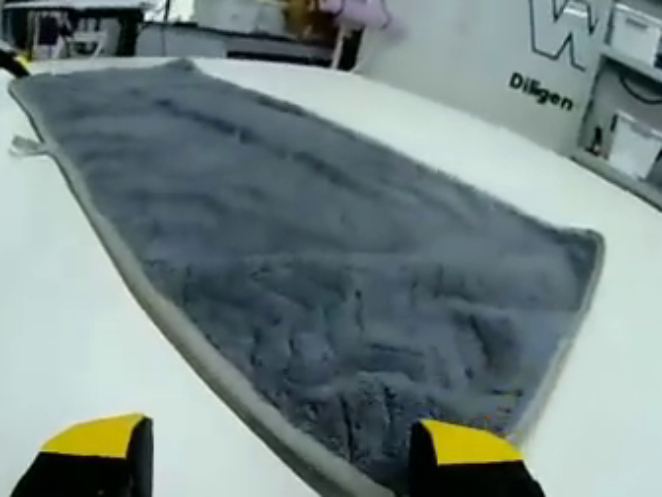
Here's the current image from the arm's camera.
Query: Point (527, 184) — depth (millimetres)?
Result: Roughly 529 millimetres.
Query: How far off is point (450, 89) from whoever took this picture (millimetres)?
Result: Looks like 2667 millimetres.
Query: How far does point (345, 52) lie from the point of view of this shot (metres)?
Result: The camera is 2.876 metres from point (345, 52).
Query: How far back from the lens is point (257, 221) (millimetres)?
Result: It's 239 millimetres away.
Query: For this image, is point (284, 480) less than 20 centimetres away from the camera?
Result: Yes.
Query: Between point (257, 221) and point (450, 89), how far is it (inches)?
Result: ~110.1 inches
